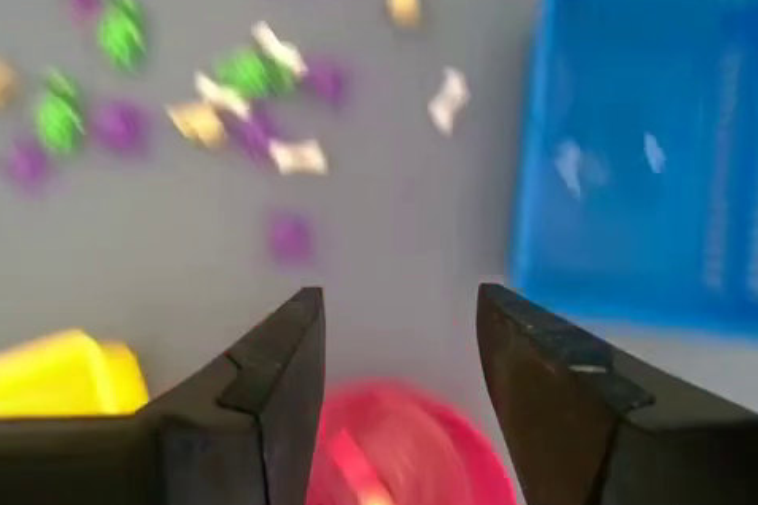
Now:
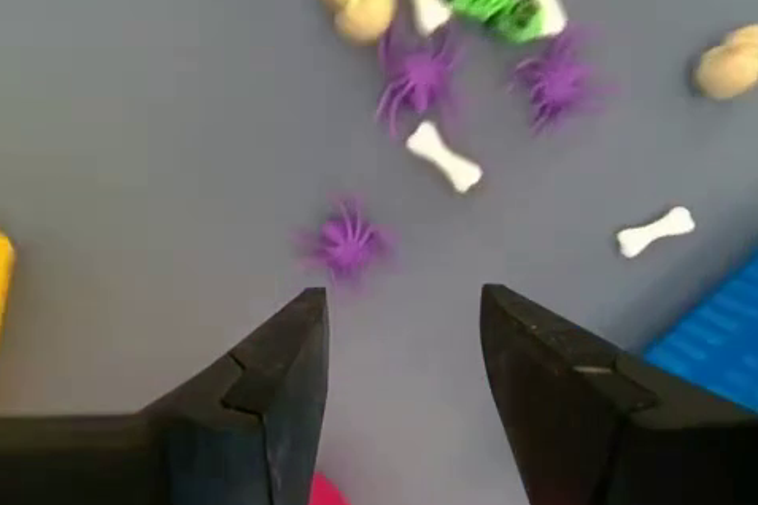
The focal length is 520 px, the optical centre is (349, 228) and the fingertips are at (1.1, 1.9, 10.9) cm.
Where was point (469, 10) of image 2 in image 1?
[254, 93]
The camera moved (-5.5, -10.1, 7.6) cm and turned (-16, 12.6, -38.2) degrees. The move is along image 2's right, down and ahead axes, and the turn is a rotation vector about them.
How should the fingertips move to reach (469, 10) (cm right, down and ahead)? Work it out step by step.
In image 1: (254, 93)
Lens distortion: small
Corrected for the turn = (254, 93) rotated by (16, -12.6, 38.2) degrees = (296, -158)
Parallax in x = 296 - 469 = -173 px
Pixels from centre = 296 - 349 = -53 px
Depth = (focal length * move right - pixels from centre * move ahead) / parallax = (520 * (-5.5) - (-53) * 7.6) / (-173) = (-2860 - (-402.8)) / (-173) = -2457.2 / (-173) = 14.2 cm
Right of the camera = (x - centre x) * depth / focal length = (469 - 349) * 14.2 / 520 = 3.3 cm
Down from the camera = (y - centre y) * depth / focal length = (10 - 228) * 14.2 / 520 = -6.0 cm
Offset = (right, down, depth) - fingertips = (3.3, -6.0, 14.2) - (1.1, 1.9, 10.9) = (2.2, -7.9, 3.3) cm
Between the fingers? no
